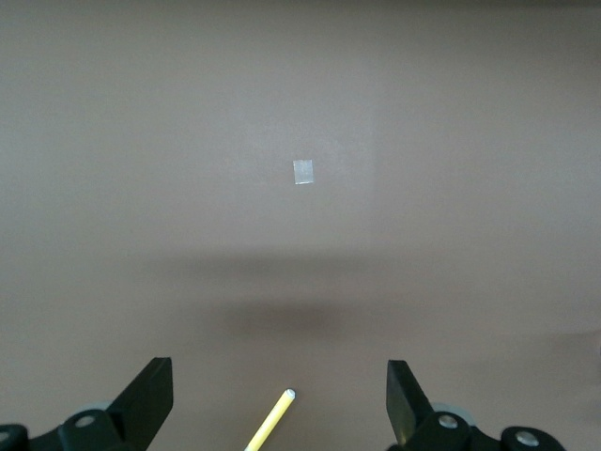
Prompt: Robot, how far forward along the tool axis is the yellow pen from your fingertips?
Response: about 0.30 m

Prompt: End effector frame, image vertical: up or down toward the yellow pen?
Response: down

